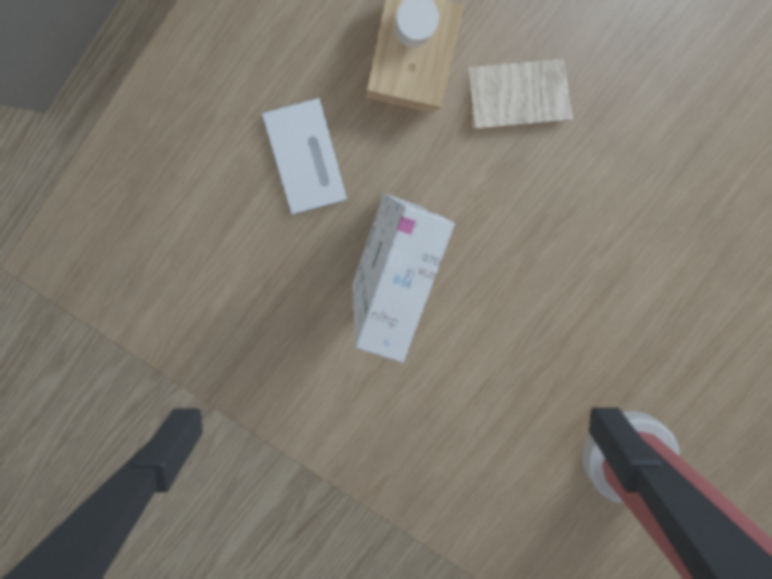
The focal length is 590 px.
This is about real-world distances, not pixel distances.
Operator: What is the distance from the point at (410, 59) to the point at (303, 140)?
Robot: 112 millimeters
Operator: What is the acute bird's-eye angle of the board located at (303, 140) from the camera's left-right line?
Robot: 75 degrees
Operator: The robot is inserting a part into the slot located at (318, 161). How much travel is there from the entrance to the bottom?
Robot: 8 millimeters
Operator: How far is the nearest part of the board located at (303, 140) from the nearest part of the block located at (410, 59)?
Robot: 39 millimeters
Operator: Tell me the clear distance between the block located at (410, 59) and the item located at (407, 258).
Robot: 76 millimeters
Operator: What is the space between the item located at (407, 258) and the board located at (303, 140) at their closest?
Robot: 30 millimeters
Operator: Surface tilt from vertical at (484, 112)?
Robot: 73 degrees
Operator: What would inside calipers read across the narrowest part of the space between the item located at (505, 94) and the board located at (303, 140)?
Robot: 123 millimeters
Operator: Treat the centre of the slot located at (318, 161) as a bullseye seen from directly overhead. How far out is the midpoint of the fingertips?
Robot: 77 millimeters
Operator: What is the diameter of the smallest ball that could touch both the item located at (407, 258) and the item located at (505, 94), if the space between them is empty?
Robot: 82 millimeters
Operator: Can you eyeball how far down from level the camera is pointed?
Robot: 78 degrees
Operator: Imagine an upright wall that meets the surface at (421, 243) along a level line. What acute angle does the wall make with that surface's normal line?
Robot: 0 degrees
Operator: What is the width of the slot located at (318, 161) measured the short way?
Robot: 9 millimeters
